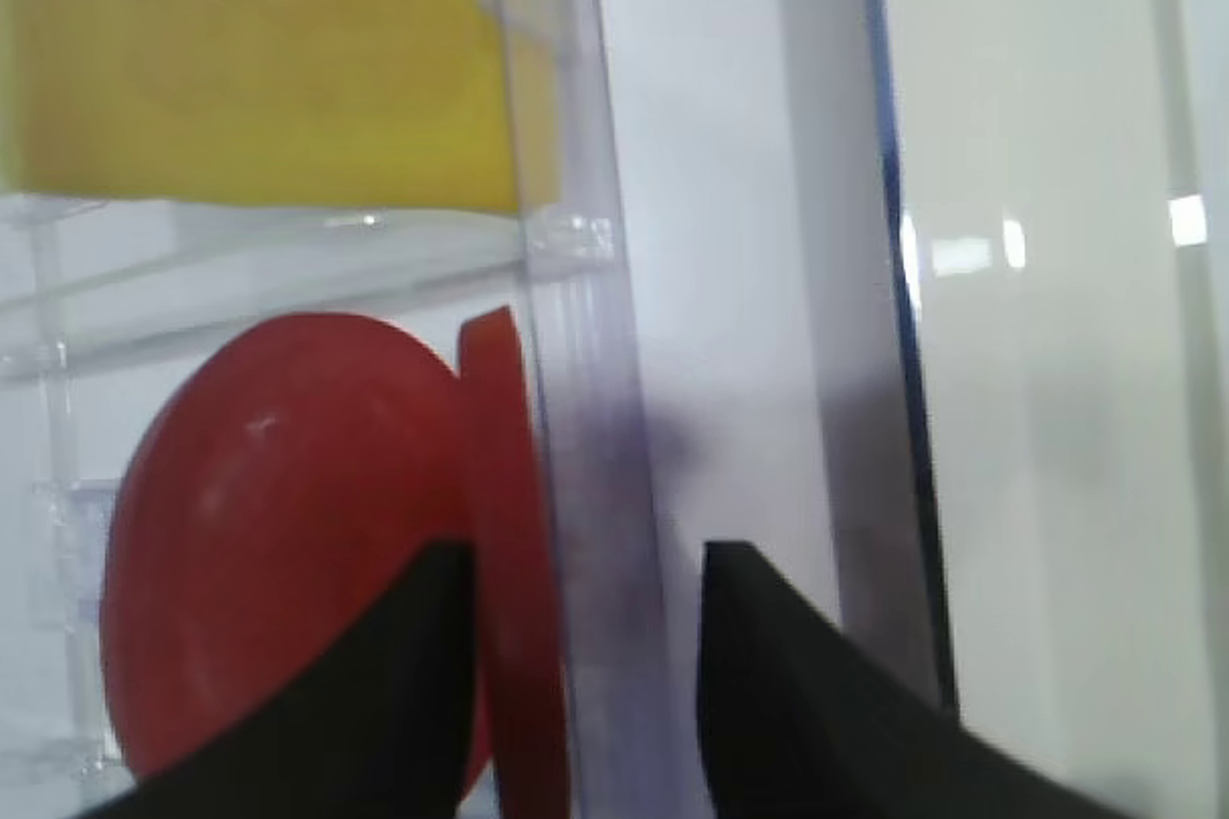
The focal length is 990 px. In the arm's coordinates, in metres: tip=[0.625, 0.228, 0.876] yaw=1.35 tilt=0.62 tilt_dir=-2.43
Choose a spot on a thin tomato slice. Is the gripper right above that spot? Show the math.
Thin tomato slice: at (524, 613)
Where the gripper would land: (593, 611)
Gap right in the picture ≈ 0.004 m
Gap up in the picture ≈ 0.004 m
Picture right, in the arm's axes = (cos(yaw), sin(yaw)) = (cos(1.35), sin(1.35)) = (0.219, 0.976)
Picture up, in the arm's axes = (-sin(yaw), cos(yaw)) = (-0.976, 0.219)
Move = gap right * picture right + gap up * picture up = 0.004 * (0.219, 0.976) + 0.004 * (-0.976, 0.219) = (-0.003, 0.005) m
Goal = tip + move = (0.625, 0.228) + (-0.003, 0.005) = (0.622, 0.233) m
Distance to move = sqrt((-0.003)^2 + 0.005^2) = 0.006 m
Lined up (within 0.02 m)? 0.006 < 0.02, so yes
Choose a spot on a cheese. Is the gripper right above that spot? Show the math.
Cheese: at (241, 65)
Where the gripper would land: (593, 611)
Gap right in the picture ≈ -0.057 m
Gap up in the picture ≈ 0.074 m
Picture right, in the arm's axes = (cos(yaw), sin(yaw)) = (cos(1.35), sin(1.35)) = (0.219, 0.976)
Picture up, in the arm's axes = (-sin(yaw), cos(yaw)) = (-0.976, 0.219)
Move = gap right * picture right + gap up * picture up = -0.057 * (0.219, 0.976) + 0.074 * (-0.976, 0.219) = (-0.085, -0.039) m
Goal = tip + move = (0.625, 0.228) + (-0.085, -0.039) = (0.540, 0.189) m
Distance to move = sqrt((-0.085)^2 + (-0.039)^2) = 0.094 m
Lined up (within 0.02 m)? 0.094 >= 0.02, so no
